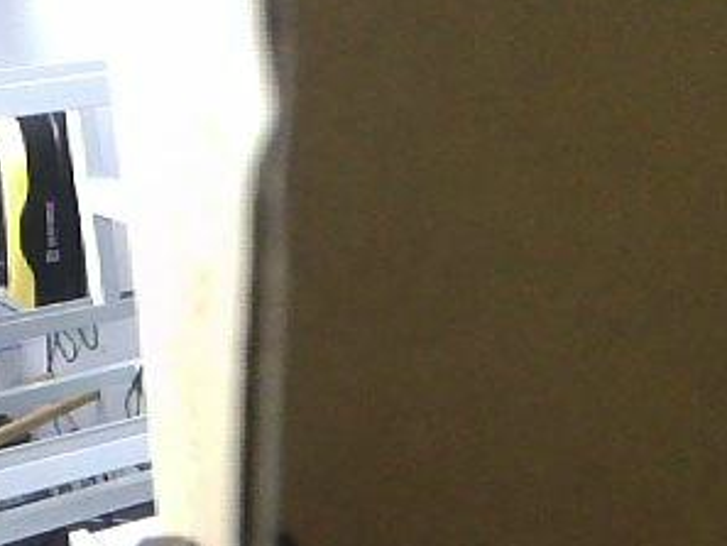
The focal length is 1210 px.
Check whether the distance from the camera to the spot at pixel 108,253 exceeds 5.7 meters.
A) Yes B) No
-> B)
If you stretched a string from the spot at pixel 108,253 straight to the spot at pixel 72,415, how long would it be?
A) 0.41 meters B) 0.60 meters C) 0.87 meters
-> A)
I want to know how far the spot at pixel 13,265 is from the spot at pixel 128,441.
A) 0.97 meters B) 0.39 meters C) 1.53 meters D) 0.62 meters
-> C)
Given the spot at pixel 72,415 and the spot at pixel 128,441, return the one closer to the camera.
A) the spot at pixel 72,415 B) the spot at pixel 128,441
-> B)
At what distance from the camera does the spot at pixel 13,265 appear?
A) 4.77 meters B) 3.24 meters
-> B)
